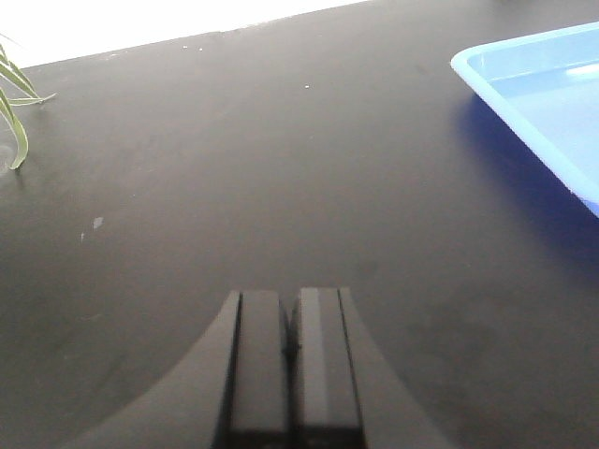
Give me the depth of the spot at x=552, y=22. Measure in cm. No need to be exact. 55 cm
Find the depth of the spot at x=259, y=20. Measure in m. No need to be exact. 0.76 m
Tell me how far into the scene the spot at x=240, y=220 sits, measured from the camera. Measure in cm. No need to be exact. 35 cm
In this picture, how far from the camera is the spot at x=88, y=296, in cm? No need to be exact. 32 cm
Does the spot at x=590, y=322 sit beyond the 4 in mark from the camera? yes
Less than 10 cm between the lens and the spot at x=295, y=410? yes
